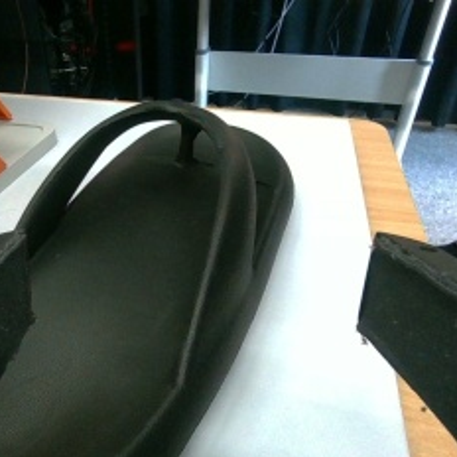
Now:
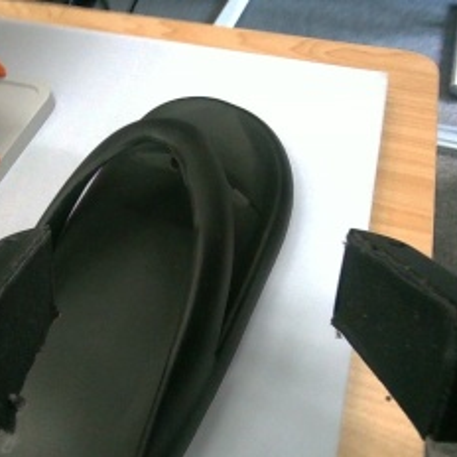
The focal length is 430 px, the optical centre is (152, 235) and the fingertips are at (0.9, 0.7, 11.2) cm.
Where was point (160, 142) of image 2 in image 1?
[173, 113]
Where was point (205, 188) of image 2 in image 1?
[229, 139]
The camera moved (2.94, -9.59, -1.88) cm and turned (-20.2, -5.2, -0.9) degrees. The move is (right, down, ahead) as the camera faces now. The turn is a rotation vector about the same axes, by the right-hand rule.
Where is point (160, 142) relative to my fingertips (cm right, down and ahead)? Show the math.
In image 1: (173, 113)
Lens distortion: small
Corrected for the turn = (173, 113) rotated by (20.2, 5.2, 0.9) degrees = (224, -80)
Disparity in y = -80 - 142 = -222 px
Pixels from centre = -80 - 235 = -315 px
Depth = (focal length * move down - pixels from centre * move ahead) / disparity = (430 * (-9.59) - (-315) * (-1.88)) / (-222) = (-4123.7 - 592.2) / (-222) = -4715.9 / (-222) = 21.2 cm
Right of the camera = (x - centre x) * depth / focal length = (160 - 152) * 21.2 / 430 = 0.4 cm
Down from the camera = (y - centre y) * depth / focal length = (142 - 235) * 21.2 / 430 = -4.6 cm
From the fingertips = (right, down, depth) - fingertips = (0.4, -4.6, 21.2) - (0.9, 0.7, 11.2) = (-0.5, -5.3, 10.0) cm
Between the fingers? no
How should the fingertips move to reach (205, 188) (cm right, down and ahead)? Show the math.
In image 1: (229, 139)
Lens distortion: small
Corrected for the turn = (229, 139) rotated by (20.2, 5.2, 0.9) degrees = (290, -45)
Disparity in y = -45 - 188 = -233 px
Pixels from centre = -45 - 235 = -280 px
Depth = (focal length * move down - pixels from centre * move ahead) / disparity = (430 * (-9.59) - (-280) * (-1.88)) / (-233) = (-4123.7 - 526.4) / (-233) = -4650.1 / (-233) = 20.0 cm
Right of the camera = (x - centre x) * depth / focal length = (205 - 152) * 20.0 / 430 = 2.5 cm
Down from the camera = (y - centre y) * depth / focal length = (188 - 235) * 20.0 / 430 = -2.2 cm
From the fingertips = (right, down, depth) - fingertips = (2.5, -2.2, 20.0) - (0.9, 0.7, 11.2) = (1.6, -2.9, 8.8) cm
Between the fingers? no
